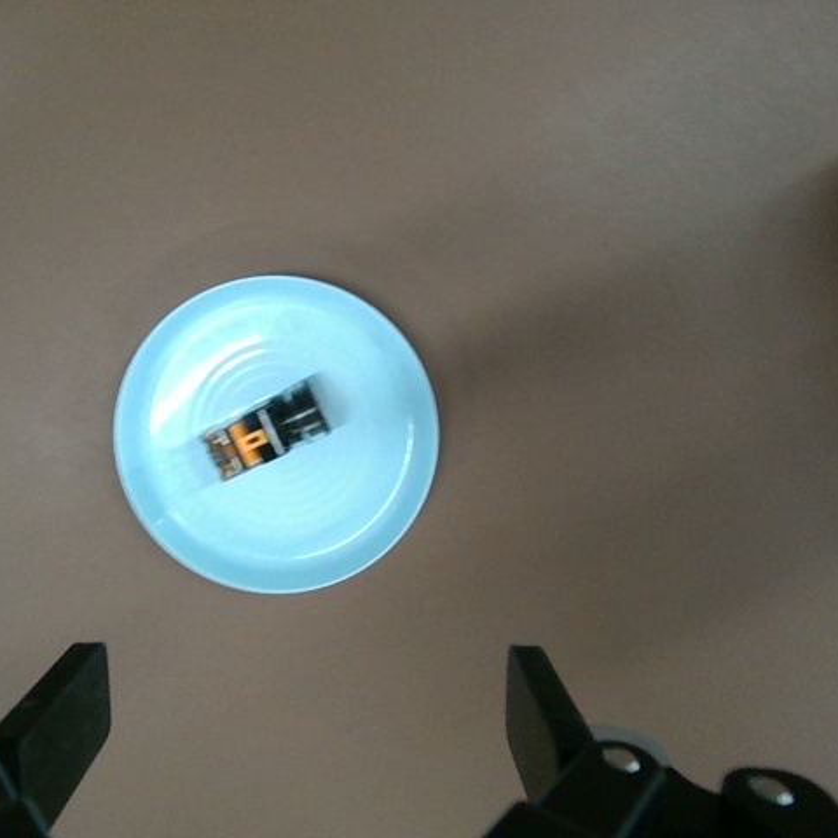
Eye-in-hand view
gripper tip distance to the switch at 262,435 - 218mm.
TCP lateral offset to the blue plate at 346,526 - Right by 7mm.
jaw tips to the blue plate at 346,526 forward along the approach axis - 246mm.
